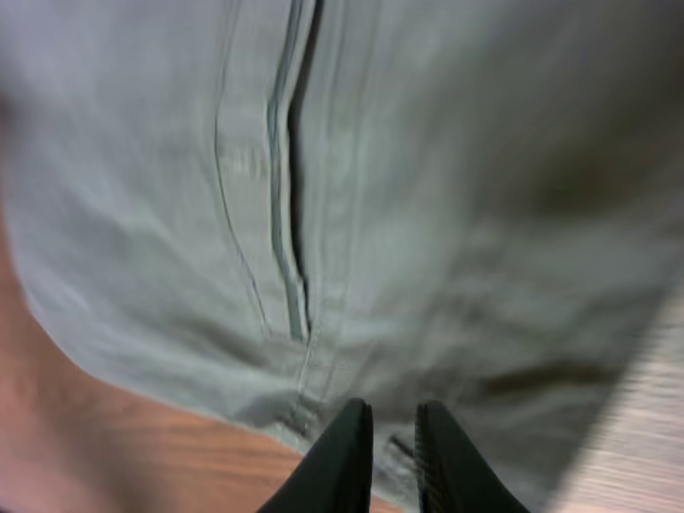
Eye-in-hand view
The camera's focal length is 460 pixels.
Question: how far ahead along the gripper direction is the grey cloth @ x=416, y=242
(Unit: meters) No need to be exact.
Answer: Approx. 0.07 meters.

